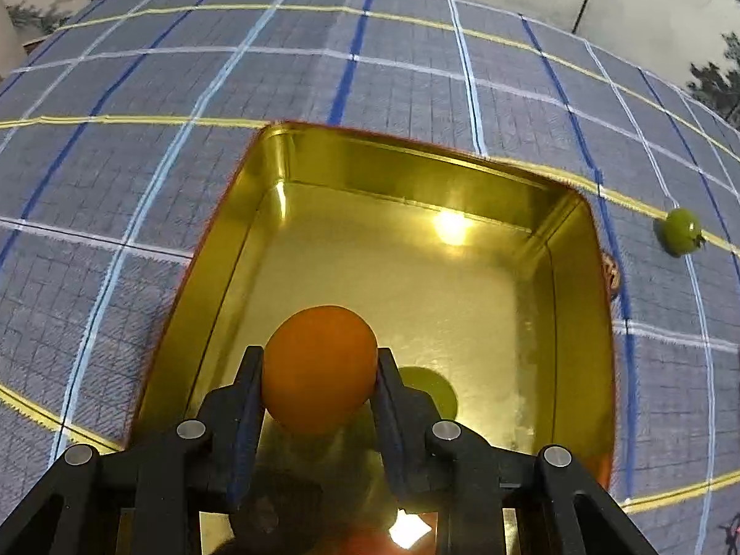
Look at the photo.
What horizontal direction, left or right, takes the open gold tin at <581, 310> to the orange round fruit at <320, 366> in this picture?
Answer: left
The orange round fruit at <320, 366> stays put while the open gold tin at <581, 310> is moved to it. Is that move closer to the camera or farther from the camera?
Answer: closer
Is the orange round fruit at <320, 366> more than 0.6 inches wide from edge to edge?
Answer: yep
